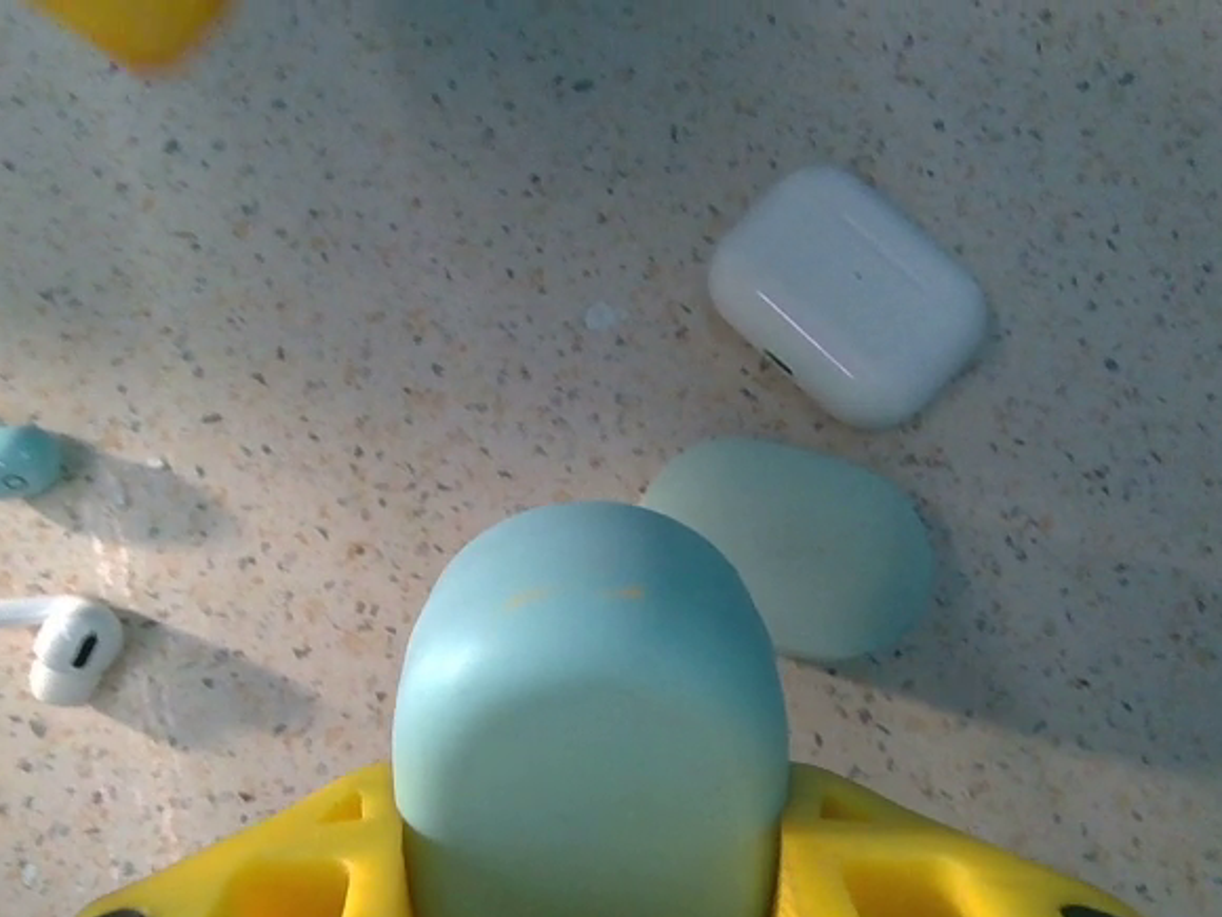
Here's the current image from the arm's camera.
- Looking at the white case @ x=850, y=296, how wide is it? Report lengths in centimetres.
= 5.8
- What's the z-distance of the teal charging case @ x=593, y=715 from the camera? Report lengths in centimetres.
= 7.0
